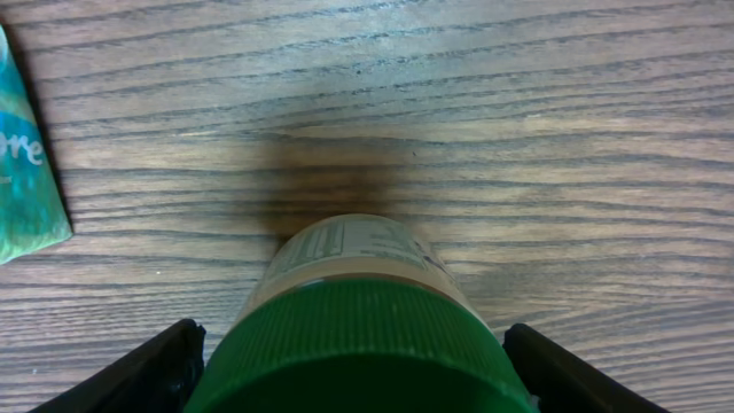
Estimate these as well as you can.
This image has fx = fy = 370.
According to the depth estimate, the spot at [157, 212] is 12.9cm from the camera.
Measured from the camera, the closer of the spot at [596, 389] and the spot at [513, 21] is the spot at [596, 389].
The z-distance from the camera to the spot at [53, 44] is 11.8cm.
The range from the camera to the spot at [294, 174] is 12.8cm.
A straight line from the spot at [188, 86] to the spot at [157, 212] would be 4.5cm long.
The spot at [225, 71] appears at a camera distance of 12.1cm.
